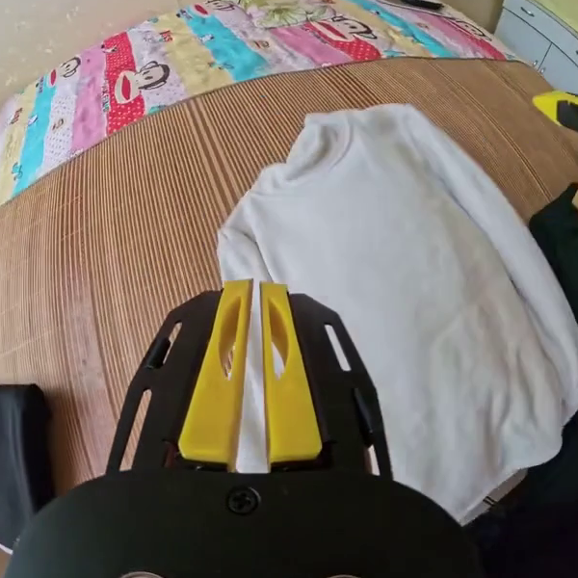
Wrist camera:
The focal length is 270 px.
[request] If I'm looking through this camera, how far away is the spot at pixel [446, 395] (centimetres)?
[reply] About 40.1 centimetres from the camera.
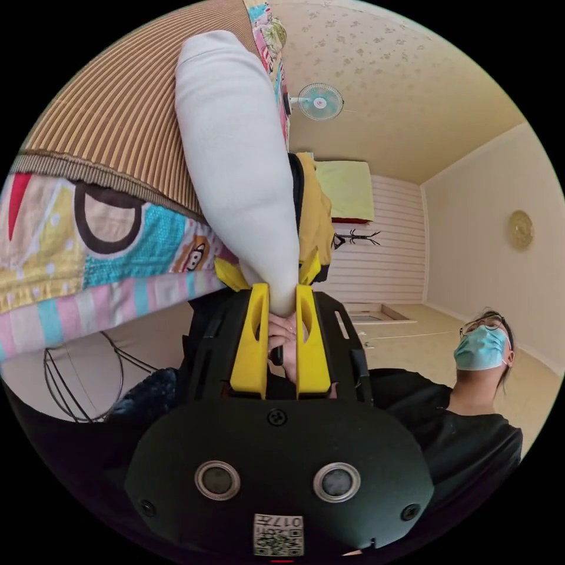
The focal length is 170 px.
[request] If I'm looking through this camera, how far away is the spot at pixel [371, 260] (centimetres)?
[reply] About 315.2 centimetres from the camera.
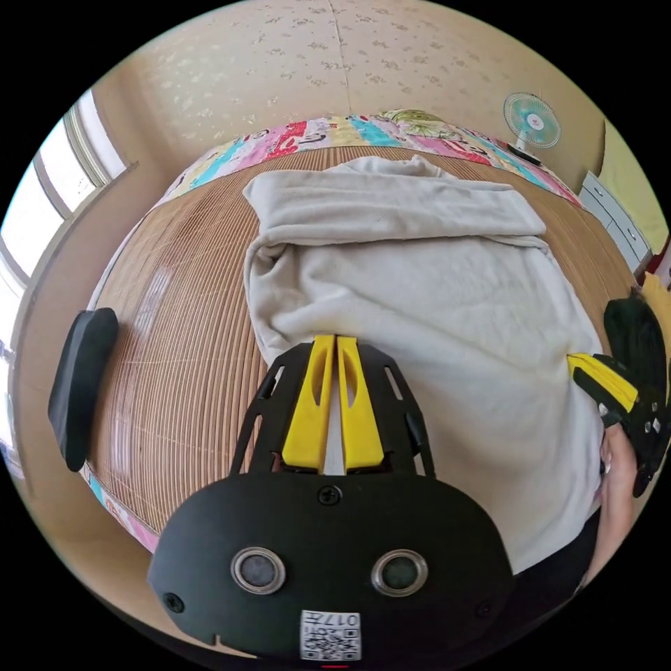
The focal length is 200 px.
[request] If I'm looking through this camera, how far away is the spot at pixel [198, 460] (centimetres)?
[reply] About 19.1 centimetres from the camera.
